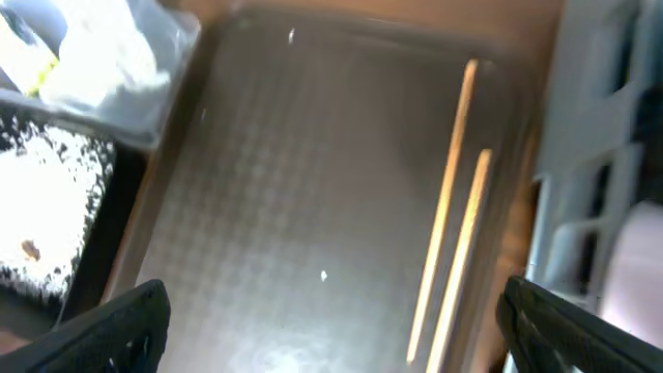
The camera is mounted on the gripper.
Operator: Estimate how far from the lens point (540,49) is. (Unit: cm)
Robot: 27.0 cm
Operator: Estimate how far from the lens point (212,25) is. (Unit: cm)
Robot: 32.3 cm
Operator: Estimate how far from the lens point (437,88) is. (Unit: cm)
Robot: 28.1 cm
